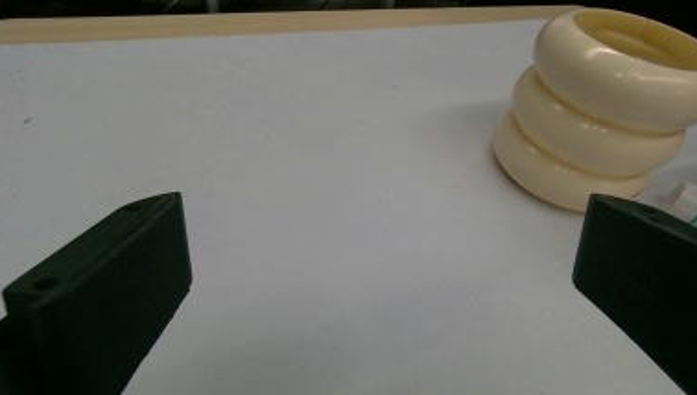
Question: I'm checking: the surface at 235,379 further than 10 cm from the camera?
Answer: yes

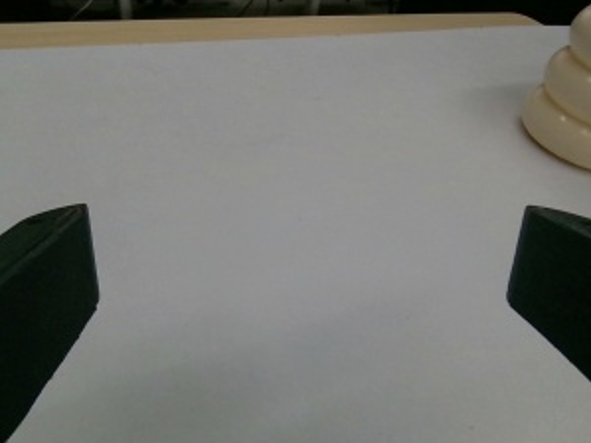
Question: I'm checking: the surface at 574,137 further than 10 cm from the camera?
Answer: yes

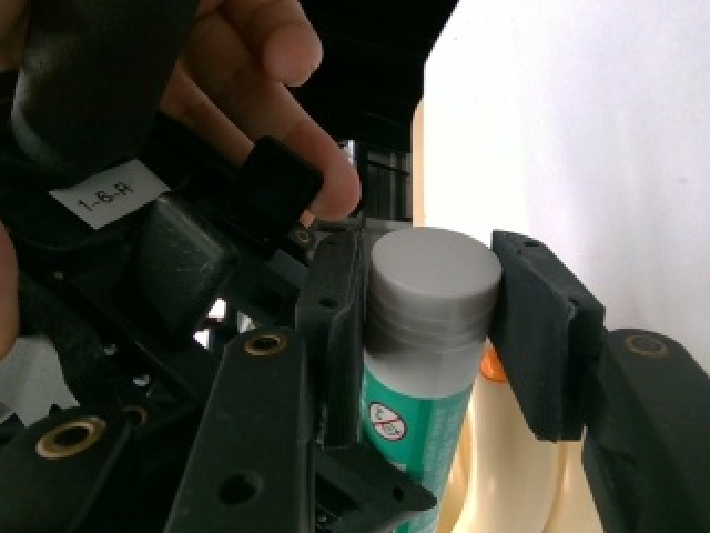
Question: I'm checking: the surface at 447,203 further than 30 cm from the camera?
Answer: yes

